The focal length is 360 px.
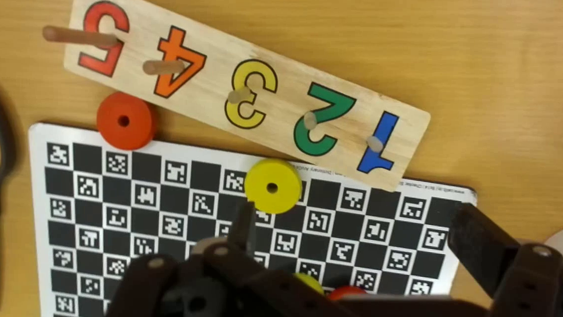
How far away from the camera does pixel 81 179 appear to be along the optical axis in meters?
0.249

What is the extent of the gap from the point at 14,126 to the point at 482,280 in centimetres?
28.7

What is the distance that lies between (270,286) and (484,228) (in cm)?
8.8

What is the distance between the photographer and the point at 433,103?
22.4 cm

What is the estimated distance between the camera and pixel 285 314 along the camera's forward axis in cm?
8.1

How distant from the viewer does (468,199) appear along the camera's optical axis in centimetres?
23.6

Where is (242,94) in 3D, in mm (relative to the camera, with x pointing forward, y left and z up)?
(192, 21, 33)

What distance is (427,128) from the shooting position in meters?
0.229

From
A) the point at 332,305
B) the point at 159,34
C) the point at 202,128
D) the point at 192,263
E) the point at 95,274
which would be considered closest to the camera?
the point at 332,305

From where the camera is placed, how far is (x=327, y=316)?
0.079m

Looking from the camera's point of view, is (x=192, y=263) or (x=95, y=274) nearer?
(x=192, y=263)

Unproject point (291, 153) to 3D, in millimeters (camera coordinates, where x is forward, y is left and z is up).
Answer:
(223, -6, 3)

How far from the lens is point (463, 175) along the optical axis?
23.8 cm

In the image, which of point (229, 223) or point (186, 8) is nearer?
point (186, 8)

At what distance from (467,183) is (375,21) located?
12.1 centimetres

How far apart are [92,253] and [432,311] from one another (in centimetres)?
24.9

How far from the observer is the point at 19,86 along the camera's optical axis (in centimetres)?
23.9
